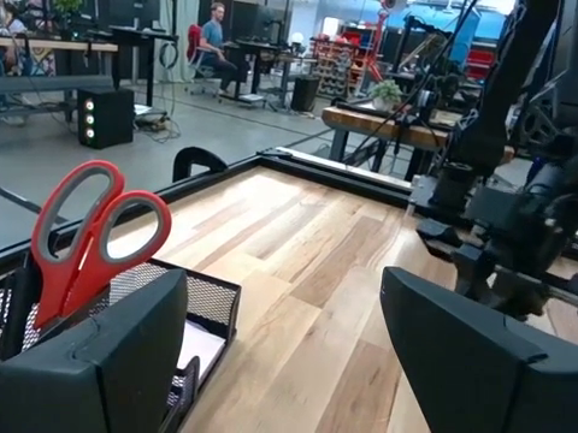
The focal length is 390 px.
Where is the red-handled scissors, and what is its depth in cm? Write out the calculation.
Pixel: (77, 274)
Edge pixels: (49, 196), (110, 280)
Size in the image = sqrt((110 - 49)^2 + (280 - 196)^2) = 104 px
Real size: about 6.5 cm
Distance = focal length * real size / size in the image = 390 * 6.5 / 104 = 24.4 cm
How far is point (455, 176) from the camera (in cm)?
65.7
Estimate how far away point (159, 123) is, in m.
4.338
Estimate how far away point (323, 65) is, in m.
5.077
